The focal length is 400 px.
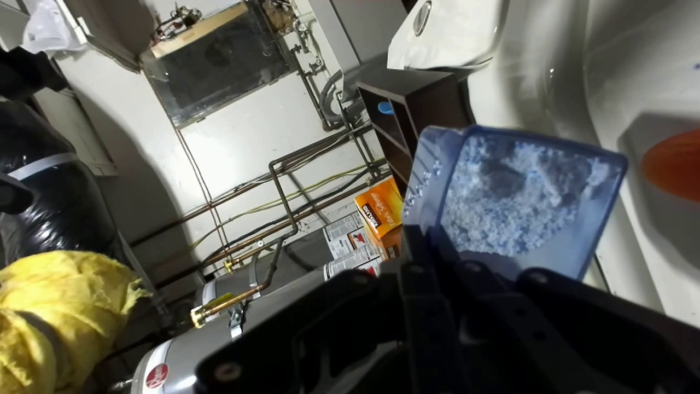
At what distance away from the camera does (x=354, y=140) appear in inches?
104.26

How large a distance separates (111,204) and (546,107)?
3253 mm

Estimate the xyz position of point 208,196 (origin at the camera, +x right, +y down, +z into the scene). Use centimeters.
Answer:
(-102.0, -2.3, 282.2)

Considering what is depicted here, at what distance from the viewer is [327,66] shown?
8.465 feet

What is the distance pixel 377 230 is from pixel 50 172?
191.6 cm

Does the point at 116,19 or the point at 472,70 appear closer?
the point at 472,70

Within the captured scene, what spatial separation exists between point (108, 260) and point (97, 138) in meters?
1.386

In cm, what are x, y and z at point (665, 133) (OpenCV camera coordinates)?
(13.4, -2.8, 17.2)

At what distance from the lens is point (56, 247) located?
1.864 m

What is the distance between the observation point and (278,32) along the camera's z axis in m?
2.703

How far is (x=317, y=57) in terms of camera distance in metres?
2.647

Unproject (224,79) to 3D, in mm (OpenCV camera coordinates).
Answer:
(-891, -837, 2780)

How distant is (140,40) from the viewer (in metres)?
2.845

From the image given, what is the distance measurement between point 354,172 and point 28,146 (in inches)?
68.77

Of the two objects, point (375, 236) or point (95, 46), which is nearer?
point (375, 236)

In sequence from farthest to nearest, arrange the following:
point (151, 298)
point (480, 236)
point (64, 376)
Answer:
point (151, 298), point (64, 376), point (480, 236)

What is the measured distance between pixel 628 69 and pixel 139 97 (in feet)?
10.531

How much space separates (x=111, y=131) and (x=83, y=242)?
1.255m

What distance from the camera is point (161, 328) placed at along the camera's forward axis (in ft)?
7.838

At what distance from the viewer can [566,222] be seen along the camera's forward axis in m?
0.149

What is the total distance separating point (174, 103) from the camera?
2.831 metres

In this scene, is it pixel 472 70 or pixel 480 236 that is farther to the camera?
pixel 472 70

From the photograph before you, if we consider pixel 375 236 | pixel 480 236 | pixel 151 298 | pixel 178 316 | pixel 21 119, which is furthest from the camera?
pixel 178 316
